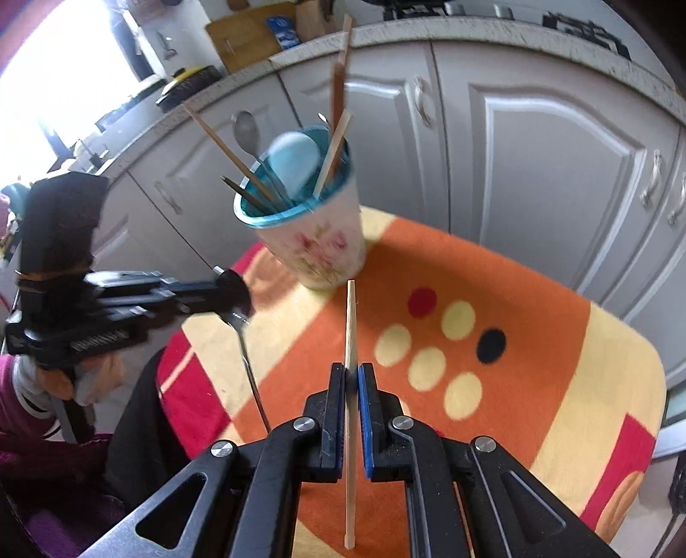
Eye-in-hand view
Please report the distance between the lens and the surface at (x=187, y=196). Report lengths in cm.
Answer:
It's 53.2 cm away.
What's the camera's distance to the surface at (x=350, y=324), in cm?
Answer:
About 14.4 cm from the camera.
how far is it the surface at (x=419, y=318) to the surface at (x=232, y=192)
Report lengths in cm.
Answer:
Roughly 62.1 cm.
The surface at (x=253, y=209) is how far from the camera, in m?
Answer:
0.244 m or so.
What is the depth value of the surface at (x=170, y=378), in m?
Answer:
It's roughly 0.295 m from the lens.
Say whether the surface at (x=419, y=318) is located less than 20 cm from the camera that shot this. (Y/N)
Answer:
N
